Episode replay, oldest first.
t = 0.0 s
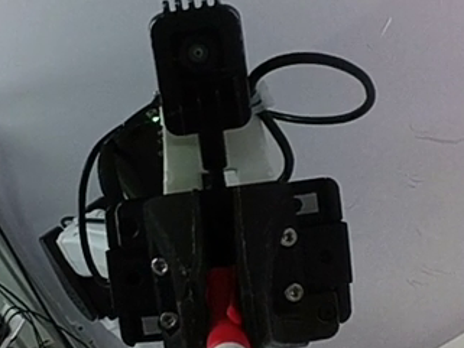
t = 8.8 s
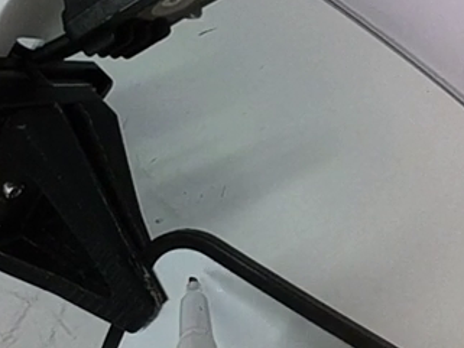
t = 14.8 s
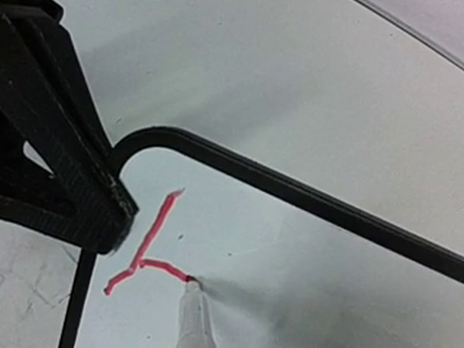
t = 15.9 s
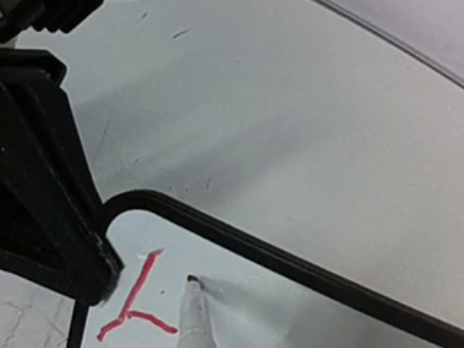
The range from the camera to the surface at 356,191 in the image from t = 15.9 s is 414 mm.
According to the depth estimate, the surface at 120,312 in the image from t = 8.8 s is 163 mm from the camera.
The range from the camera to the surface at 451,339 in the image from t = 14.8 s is 125 mm.
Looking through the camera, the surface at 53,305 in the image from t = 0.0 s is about 782 mm away.
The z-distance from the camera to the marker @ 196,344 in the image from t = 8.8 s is 109 mm.
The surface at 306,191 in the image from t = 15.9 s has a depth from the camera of 412 mm.
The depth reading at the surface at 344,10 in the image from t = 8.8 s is 663 mm.
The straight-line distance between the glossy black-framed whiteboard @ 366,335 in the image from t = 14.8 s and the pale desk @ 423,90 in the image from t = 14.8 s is 405 mm.
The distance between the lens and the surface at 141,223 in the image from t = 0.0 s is 197 mm.
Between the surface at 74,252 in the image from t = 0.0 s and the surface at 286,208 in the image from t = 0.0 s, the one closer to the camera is the surface at 286,208 in the image from t = 0.0 s.
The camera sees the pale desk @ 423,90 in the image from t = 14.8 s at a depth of 482 mm.
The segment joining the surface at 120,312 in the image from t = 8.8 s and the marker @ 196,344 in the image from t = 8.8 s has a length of 62 mm.
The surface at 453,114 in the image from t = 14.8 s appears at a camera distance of 465 mm.
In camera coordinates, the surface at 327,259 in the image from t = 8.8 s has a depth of 386 mm.
